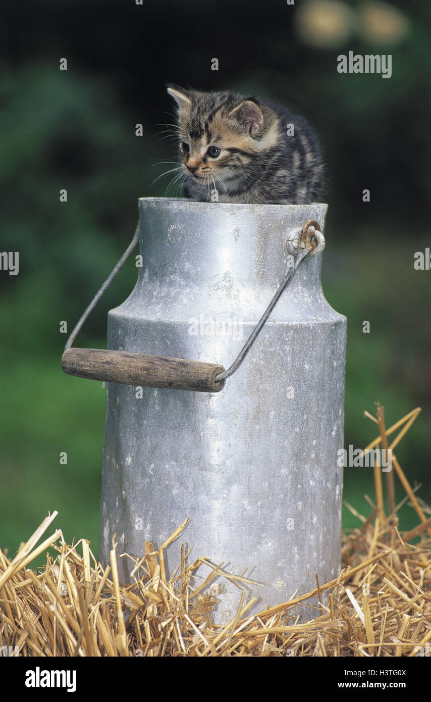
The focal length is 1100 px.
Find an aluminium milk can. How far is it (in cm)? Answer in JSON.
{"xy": [239, 426], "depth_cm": 83.8}
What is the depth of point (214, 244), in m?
0.847
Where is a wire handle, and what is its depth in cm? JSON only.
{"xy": [166, 365], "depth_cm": 80.0}
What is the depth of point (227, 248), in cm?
84.7
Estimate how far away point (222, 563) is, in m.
0.841
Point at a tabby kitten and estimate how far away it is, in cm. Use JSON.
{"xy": [245, 150], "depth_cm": 96.1}
